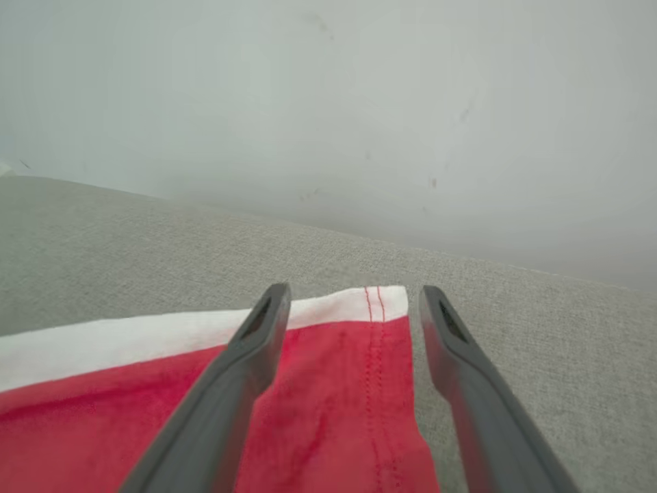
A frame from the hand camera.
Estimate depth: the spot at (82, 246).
236 mm.
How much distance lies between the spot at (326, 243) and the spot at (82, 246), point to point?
168 mm.
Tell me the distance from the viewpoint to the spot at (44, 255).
235 mm.
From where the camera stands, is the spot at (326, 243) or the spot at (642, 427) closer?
The spot at (642, 427).
